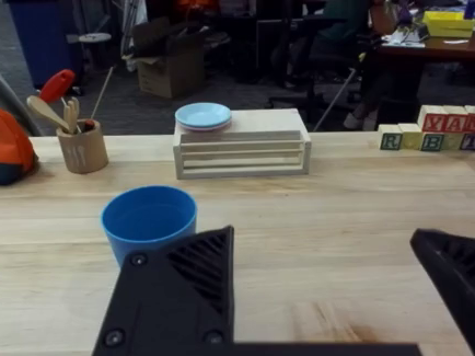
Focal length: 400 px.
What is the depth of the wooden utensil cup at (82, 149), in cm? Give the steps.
Physical span ≈ 5.6 cm
Edges: (79, 133), (88, 172)
Span in pixels = √((88 − 79)² + (172 − 133)²) = 40 px
Depth = focal length × physical span ÷ span in pixels = 400 × 5.6 ÷ 40 = 56.0 cm
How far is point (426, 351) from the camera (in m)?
0.332
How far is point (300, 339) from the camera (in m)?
0.344
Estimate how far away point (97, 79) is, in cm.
351.3
